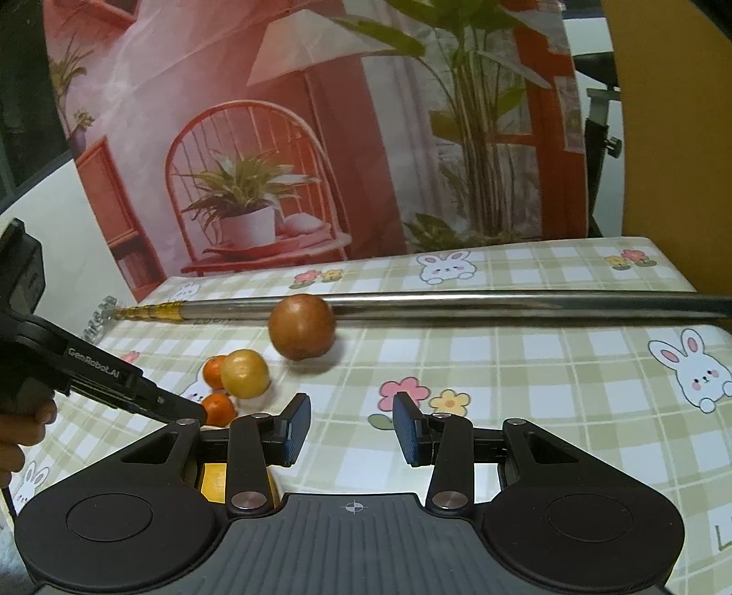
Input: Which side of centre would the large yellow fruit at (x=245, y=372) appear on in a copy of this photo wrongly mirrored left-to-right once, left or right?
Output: Right.
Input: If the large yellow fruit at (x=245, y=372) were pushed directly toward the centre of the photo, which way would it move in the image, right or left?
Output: Right.
